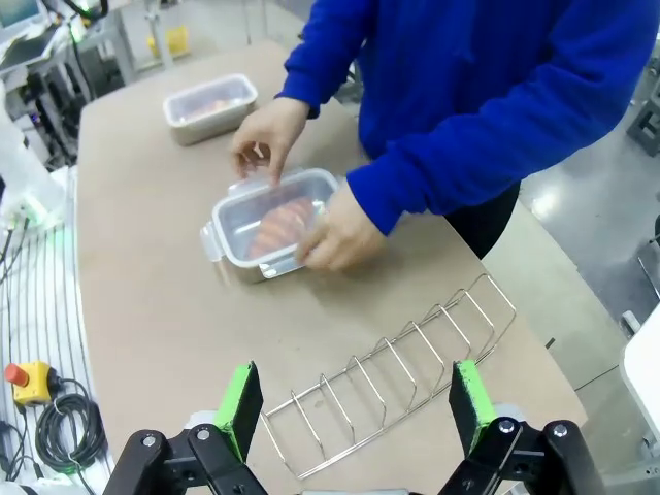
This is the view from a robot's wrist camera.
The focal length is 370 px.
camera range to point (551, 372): 17.2 in
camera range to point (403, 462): 15.1 in
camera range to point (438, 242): 22.1 in
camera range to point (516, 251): 63.8 in
